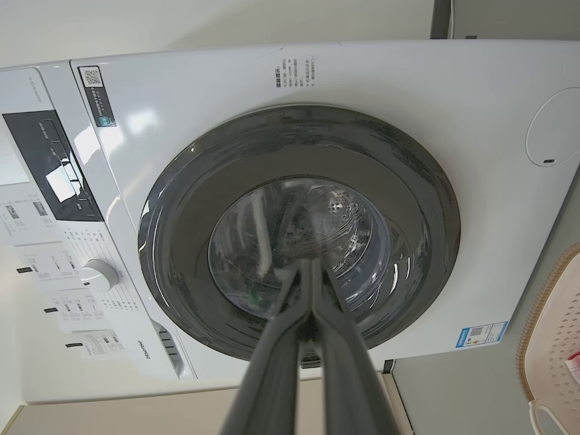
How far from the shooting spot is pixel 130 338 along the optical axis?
624 mm

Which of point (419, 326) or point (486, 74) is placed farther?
point (419, 326)

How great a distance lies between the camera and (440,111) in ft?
1.500

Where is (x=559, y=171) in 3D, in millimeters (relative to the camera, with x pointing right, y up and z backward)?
(469, 81, -496)

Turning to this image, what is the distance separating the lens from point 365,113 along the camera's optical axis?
454mm

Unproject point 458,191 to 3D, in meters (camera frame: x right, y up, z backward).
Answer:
(0.289, 0.045, -0.504)

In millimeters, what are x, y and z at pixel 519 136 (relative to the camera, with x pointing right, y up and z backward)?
(372, 133, -473)

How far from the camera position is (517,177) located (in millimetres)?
498

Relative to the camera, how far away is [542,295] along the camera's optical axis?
1.346ft

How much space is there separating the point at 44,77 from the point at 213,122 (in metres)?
0.229

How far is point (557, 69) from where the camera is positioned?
0.438 meters

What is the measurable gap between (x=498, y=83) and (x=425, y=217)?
0.224 m

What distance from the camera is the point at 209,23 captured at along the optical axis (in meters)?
0.722

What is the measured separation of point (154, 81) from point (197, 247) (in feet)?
0.809

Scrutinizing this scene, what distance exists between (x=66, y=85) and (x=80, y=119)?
0.148 ft

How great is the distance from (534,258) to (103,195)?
2.598 ft

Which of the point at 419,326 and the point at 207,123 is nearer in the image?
the point at 207,123

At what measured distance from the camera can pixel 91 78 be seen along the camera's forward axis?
43.2cm

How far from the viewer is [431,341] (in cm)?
64.3

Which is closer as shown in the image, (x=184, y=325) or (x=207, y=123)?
(x=207, y=123)

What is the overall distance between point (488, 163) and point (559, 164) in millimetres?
132
